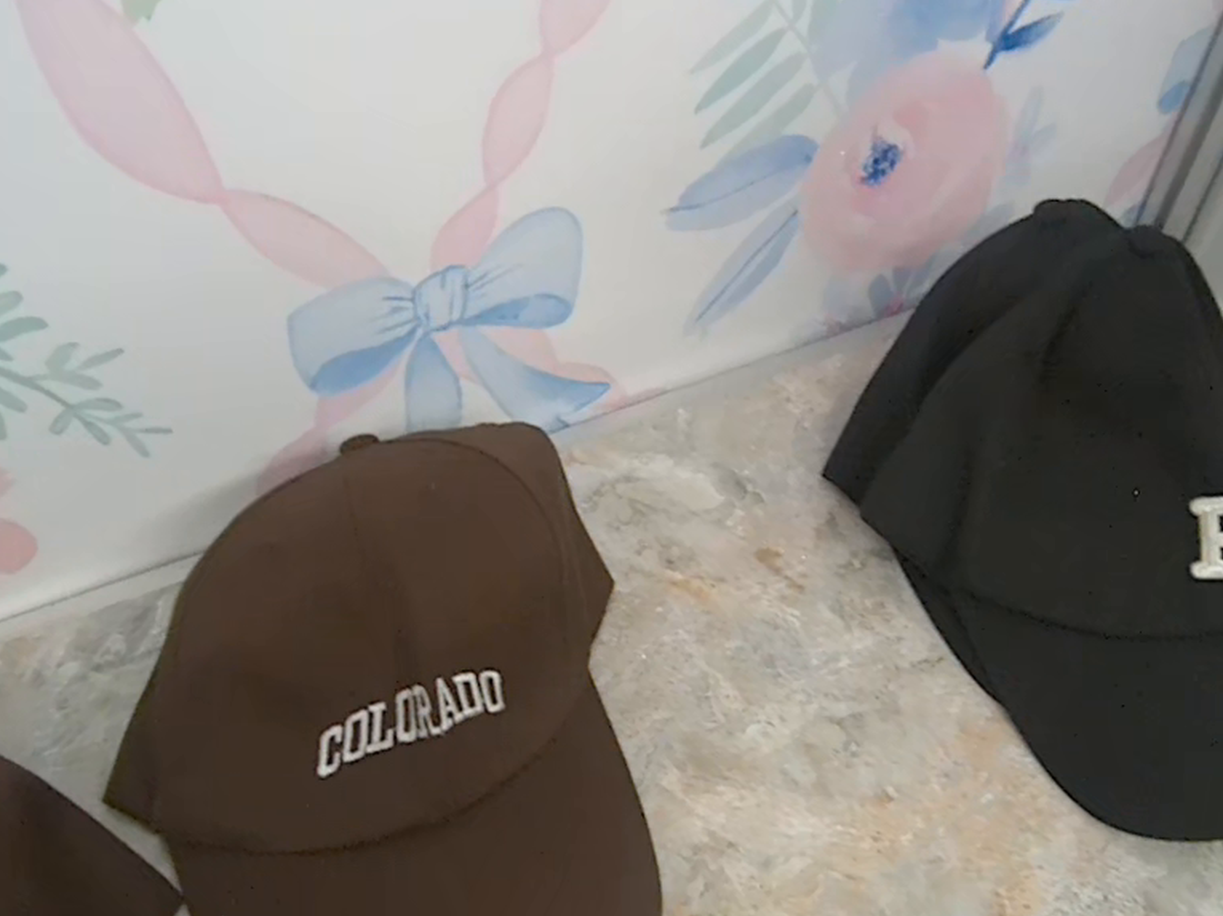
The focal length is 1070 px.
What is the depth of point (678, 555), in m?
0.504
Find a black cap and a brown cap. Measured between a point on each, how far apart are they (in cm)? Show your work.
Black cap: pixel (1051, 464), depth ≈ 45.5 cm
Brown cap: pixel (370, 758), depth ≈ 37.2 cm
Gap across the image ≈ 28.4 cm
Depth gap = 45.5 - 37.2 = 8.3 cm
Distance = √(gap across the image² + depth gap²) = √(28.4² + 8.3²) = 29.6 cm
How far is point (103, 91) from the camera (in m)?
0.370
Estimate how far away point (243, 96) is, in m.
0.395
